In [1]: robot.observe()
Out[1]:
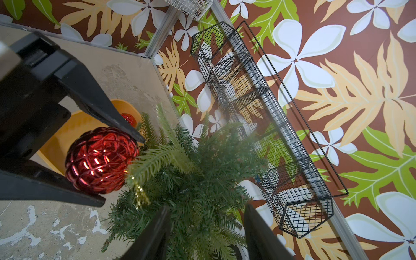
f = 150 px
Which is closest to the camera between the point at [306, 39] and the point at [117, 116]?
the point at [117, 116]
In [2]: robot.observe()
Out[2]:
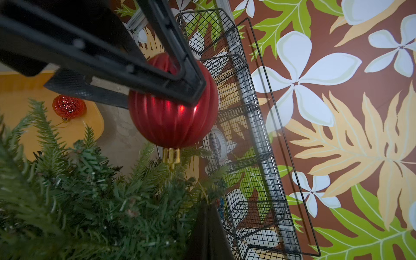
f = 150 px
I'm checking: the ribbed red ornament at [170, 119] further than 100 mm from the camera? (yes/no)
no
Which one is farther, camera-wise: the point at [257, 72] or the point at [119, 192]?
I'd go with the point at [257, 72].
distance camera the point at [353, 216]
Close to 311 mm.
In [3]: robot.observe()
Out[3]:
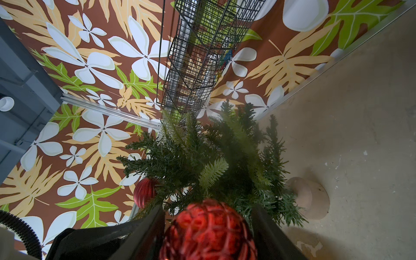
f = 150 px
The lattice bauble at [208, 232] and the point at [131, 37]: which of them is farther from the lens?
My answer is the point at [131, 37].
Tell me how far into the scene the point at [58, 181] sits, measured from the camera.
The depth is 666 mm.
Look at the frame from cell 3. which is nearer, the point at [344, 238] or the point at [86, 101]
The closer one is the point at [344, 238].
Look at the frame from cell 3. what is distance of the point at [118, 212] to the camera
It's about 703 mm away.
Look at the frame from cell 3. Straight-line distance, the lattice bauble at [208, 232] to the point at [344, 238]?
roughly 344 mm
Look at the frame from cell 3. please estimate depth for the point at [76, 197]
Approximately 668 mm.
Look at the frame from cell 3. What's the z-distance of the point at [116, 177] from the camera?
Close to 753 mm.
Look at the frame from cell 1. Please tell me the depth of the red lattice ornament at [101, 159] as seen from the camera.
Roughly 113 mm from the viewpoint.
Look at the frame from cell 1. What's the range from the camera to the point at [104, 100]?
The point at [104, 100] sits about 119 mm away.
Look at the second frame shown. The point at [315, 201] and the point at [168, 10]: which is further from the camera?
The point at [315, 201] sits farther back.
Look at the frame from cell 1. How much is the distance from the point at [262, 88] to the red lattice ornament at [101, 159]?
Around 461 mm, point to point.
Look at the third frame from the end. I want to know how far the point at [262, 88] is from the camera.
Roughly 465 mm.
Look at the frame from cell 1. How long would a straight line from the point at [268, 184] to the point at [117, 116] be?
About 541 mm apart.
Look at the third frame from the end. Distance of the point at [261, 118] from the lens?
Around 512 mm.
